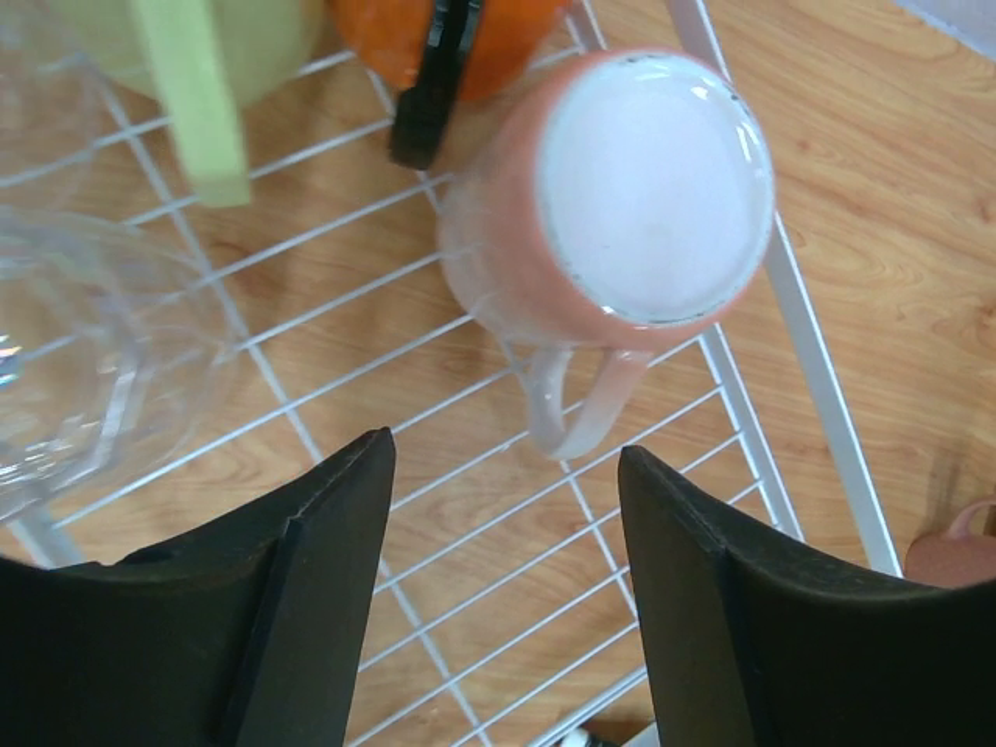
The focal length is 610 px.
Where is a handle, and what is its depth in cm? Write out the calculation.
Location: (178, 30)
Endpoints: (166, 107), (231, 91)
Size in the image = √((231 - 166)² + (107 - 91)²) = 67 px
Real size ≈ 1.6 cm
Distance from the camera = focal length × real size / size in the image = 610 × 1.6 / 67 = 14.6 cm
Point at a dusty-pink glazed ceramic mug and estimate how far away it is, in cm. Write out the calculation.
Location: (607, 226)
Endpoints: (498, 133), (701, 329)
Size in the image = √((701 - 498)² + (329 - 133)²) = 282 px
Real size ≈ 7.7 cm
Distance from the camera = focal length × real size / size in the image = 610 × 7.7 / 282 = 16.7 cm
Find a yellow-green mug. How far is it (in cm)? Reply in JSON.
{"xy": [206, 58], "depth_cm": 14.0}
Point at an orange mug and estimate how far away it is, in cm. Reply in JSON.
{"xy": [441, 50], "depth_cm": 16.6}
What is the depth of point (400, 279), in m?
0.275
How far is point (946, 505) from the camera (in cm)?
39.6
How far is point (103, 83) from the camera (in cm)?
23.3
